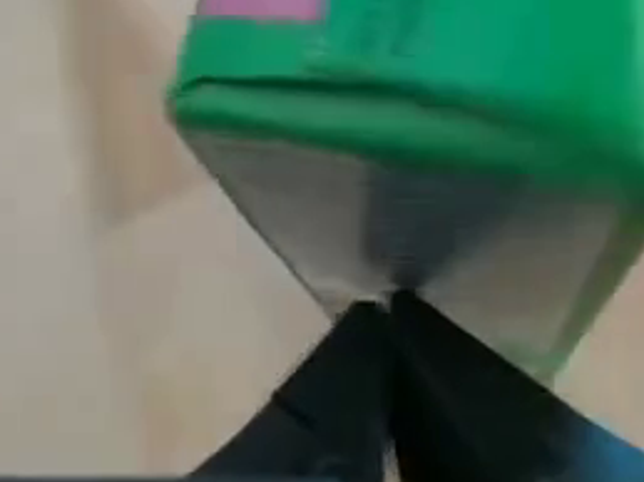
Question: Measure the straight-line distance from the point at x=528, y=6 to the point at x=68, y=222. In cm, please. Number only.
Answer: 16.2

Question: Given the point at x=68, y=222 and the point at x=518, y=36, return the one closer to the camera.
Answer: point at x=518, y=36

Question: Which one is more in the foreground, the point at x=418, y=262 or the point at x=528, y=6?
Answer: point at x=528, y=6

